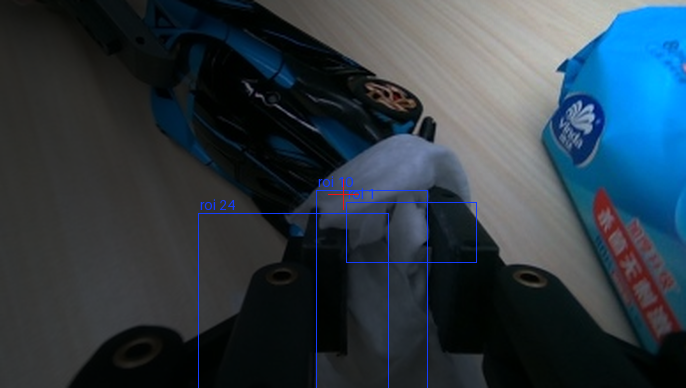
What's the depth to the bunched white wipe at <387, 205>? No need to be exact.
about 9 cm
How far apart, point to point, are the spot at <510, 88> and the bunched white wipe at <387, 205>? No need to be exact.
about 18 cm
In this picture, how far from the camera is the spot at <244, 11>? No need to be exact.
about 14 cm
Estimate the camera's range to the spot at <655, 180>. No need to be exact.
about 13 cm
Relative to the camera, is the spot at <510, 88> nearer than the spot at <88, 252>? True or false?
false
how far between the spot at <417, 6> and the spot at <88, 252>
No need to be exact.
about 25 cm
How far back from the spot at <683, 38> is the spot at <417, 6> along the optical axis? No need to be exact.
about 12 cm
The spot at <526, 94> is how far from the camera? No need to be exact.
about 22 cm
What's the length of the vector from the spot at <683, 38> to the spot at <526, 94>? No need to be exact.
about 8 cm
